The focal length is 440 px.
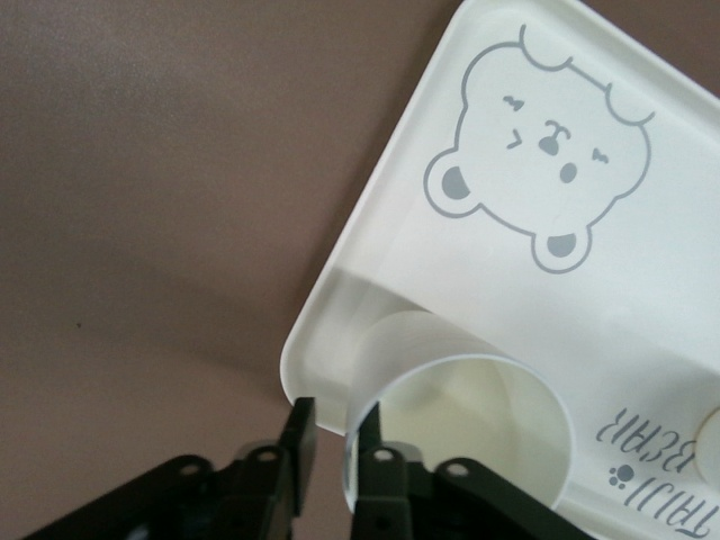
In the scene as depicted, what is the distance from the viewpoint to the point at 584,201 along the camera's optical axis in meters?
0.210

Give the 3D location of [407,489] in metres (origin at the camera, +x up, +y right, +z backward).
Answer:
(-0.052, 0.011, -0.105)

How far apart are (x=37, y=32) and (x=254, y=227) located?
4.53 inches

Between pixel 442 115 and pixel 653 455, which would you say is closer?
pixel 442 115

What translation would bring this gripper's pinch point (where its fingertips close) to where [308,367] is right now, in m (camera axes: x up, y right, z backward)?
(0.018, -0.016, -0.043)

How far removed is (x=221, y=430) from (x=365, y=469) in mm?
128

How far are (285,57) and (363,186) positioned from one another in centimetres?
6.4

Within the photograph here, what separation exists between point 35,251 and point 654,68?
0.957ft

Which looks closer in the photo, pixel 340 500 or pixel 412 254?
pixel 412 254

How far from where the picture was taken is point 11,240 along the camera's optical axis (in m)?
0.190

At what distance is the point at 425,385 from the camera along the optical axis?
21.8 centimetres

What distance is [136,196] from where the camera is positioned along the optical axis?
192 mm

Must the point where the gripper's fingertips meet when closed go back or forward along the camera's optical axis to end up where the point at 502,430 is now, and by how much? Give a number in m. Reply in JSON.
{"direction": "forward", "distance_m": 0.023}

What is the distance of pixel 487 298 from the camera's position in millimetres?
214

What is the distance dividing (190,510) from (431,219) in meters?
0.147

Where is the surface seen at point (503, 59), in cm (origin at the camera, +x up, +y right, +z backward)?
(9.5, 6.2, -19.1)

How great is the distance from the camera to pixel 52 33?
177 mm

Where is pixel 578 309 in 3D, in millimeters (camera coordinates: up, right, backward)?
(-18, 110, -222)

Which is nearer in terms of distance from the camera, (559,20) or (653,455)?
(559,20)

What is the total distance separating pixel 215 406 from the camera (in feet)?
0.706

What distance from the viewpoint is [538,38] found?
0.191 metres

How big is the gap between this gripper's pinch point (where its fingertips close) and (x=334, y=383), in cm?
4.7

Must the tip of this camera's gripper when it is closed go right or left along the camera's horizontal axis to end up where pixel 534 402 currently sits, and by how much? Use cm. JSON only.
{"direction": "right", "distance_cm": 8.0}

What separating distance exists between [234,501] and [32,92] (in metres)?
0.187

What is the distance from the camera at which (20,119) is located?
0.181 metres
